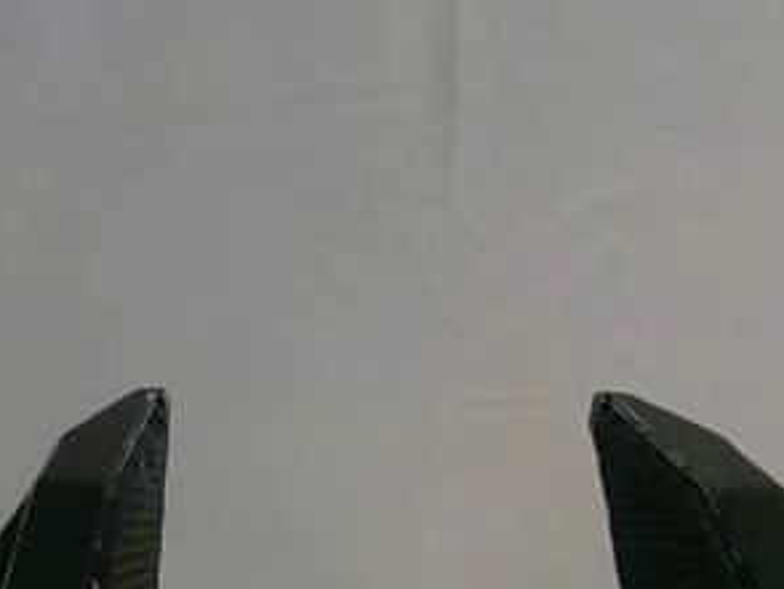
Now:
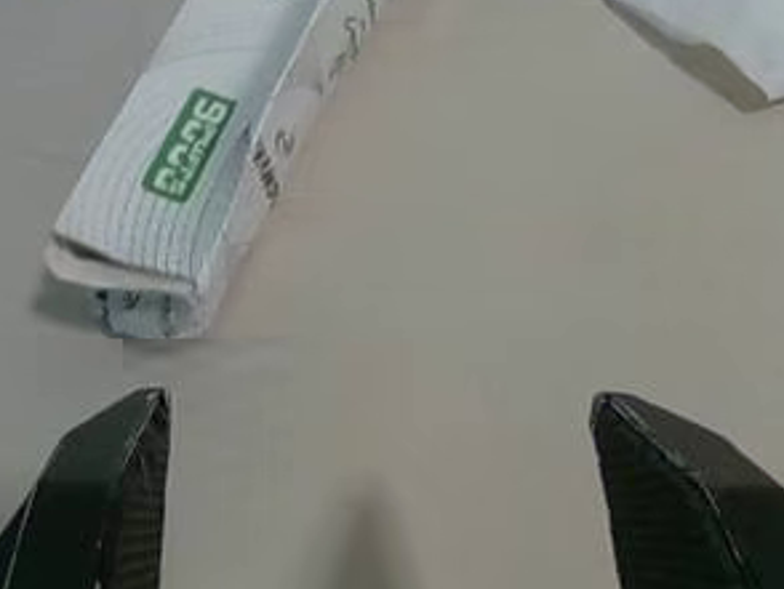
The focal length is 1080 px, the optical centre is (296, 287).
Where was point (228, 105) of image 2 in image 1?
out of view
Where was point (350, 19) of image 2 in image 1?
out of view
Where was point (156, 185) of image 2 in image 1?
out of view
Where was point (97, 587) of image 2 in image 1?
on the gripper
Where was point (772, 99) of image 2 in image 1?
out of view
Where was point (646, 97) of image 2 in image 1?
out of view
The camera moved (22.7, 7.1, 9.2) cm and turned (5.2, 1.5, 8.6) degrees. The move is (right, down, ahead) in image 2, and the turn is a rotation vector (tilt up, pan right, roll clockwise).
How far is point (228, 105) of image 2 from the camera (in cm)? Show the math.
Same point in image 1: out of view, so can't triangulate
Depth by eye ≈ 20.4 cm
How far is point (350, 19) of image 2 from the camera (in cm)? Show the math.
Same point in image 1: out of view, so can't triangulate
Depth by eye ≈ 21.5 cm
